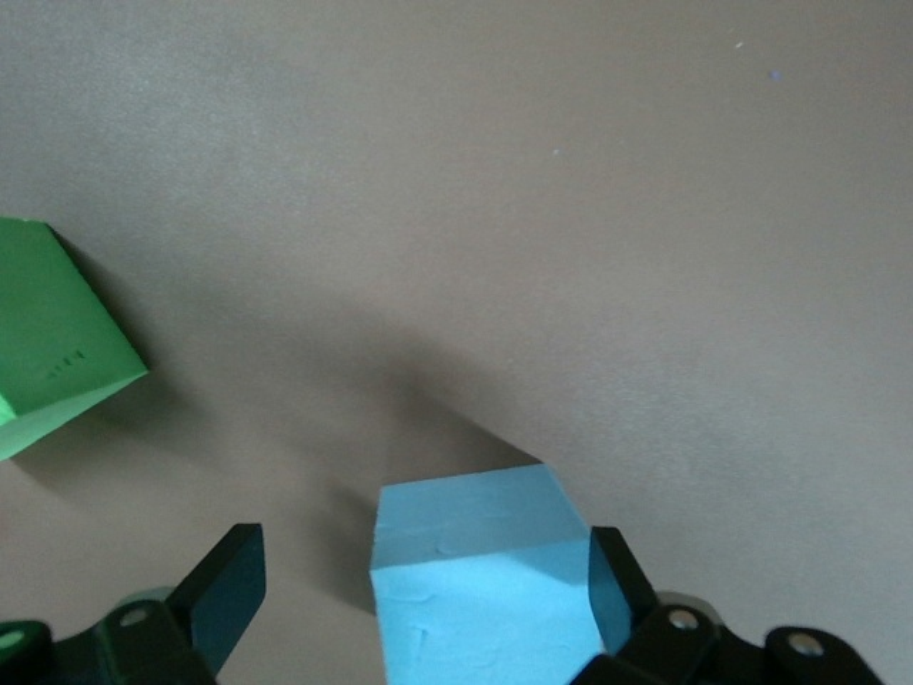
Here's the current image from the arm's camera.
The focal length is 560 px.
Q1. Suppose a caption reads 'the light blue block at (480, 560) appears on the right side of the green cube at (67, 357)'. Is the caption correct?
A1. yes

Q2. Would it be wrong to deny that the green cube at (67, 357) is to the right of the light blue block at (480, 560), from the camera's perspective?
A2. no

